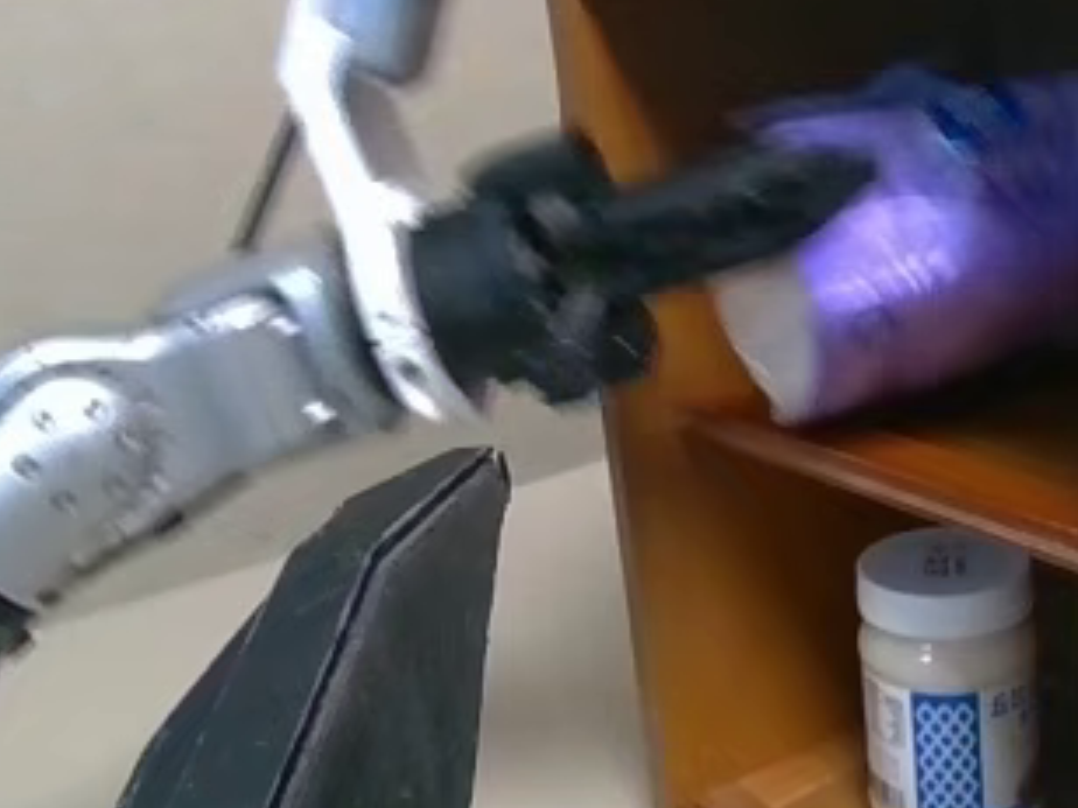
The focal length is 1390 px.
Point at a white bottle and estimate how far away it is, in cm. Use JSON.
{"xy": [950, 708], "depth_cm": 40.3}
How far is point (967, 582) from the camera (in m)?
0.404
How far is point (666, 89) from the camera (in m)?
0.413
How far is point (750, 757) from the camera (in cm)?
46.7
